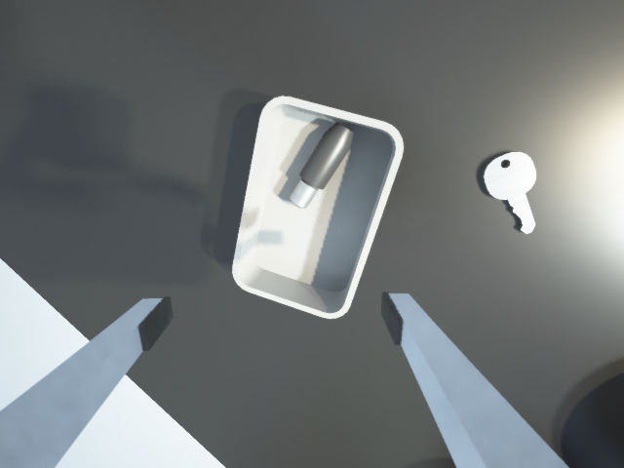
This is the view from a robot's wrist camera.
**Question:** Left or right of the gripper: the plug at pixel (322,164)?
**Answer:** Right

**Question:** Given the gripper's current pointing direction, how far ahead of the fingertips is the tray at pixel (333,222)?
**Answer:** 6.9 centimetres

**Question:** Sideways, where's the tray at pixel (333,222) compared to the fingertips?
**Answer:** Right 2.4 centimetres

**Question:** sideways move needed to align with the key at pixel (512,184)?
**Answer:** Right 10.3 centimetres

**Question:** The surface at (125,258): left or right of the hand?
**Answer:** Left

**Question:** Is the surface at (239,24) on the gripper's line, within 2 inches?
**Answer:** No

